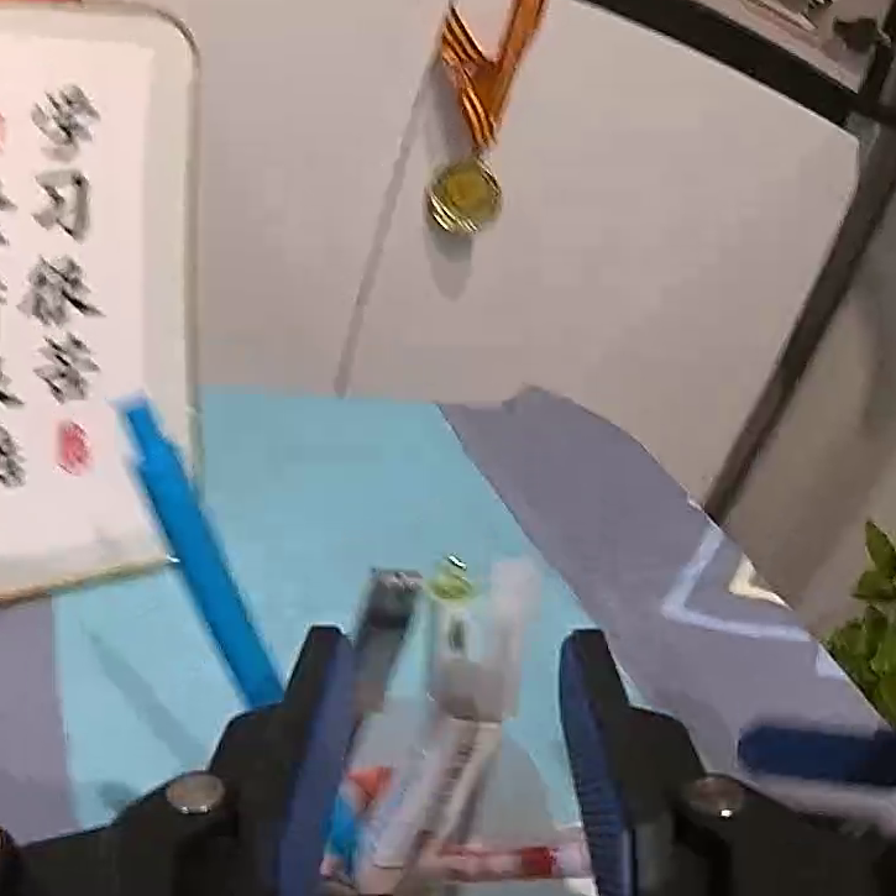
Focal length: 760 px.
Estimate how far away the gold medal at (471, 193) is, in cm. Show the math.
Actual size ≈ 6.7 cm
Edge pixels: (427, 216), (497, 181)
Size in pixels = √((497 - 427)² + (216 - 181)²) = 78 px
Distance = focal length · actual size / size in pixels = 760 · 6.7 / 78 = 65.3 cm
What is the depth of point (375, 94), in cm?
55.6
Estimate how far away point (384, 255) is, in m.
0.646
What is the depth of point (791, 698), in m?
0.368
